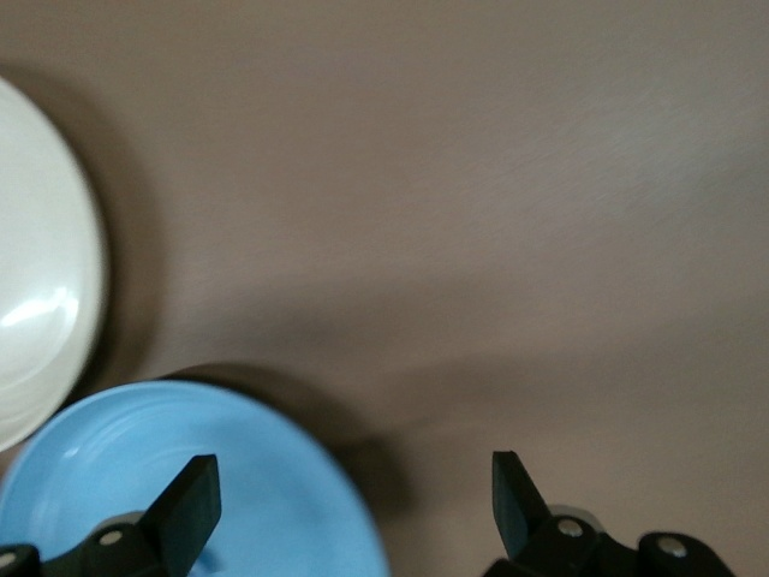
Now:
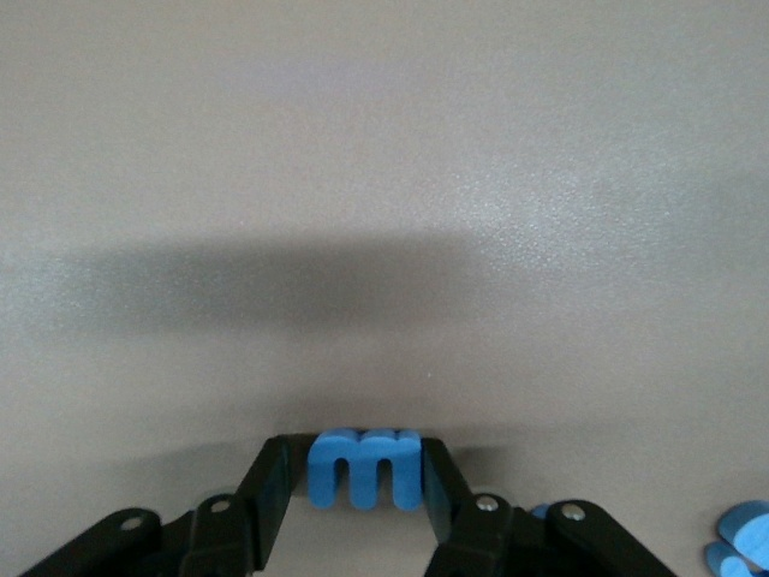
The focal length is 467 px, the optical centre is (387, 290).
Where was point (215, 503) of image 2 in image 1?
on the gripper
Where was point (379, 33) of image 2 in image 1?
out of view
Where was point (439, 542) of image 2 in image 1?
on the gripper
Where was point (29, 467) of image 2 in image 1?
[745, 121]
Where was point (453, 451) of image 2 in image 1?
on the gripper
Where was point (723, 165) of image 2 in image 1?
out of view
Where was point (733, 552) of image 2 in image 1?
out of view
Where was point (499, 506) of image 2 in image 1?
on the gripper
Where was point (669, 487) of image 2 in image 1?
out of view
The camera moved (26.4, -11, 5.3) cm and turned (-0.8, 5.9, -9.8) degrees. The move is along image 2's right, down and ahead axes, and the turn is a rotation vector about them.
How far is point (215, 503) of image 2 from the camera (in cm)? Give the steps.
In image 1: it moves with the camera, so can't triangulate
Estimated depth ≈ 11.5 cm
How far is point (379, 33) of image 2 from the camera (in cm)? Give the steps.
In image 1: out of view, so can't triangulate
Estimated depth ≈ 14.2 cm
